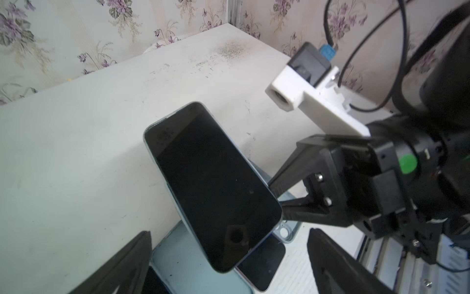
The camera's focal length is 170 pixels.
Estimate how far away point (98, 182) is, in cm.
29.5
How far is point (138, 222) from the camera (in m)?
0.264
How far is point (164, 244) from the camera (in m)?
0.250
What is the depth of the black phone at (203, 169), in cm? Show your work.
Actual size ≈ 13.9 cm
Edge pixels: (169, 115), (254, 248)
Size in pixels = √((254 − 169)² + (248 − 115)²) = 158 px
Depth = focal length × actual size ÷ size in pixels = 170 × 13.9 ÷ 158 = 15.0 cm
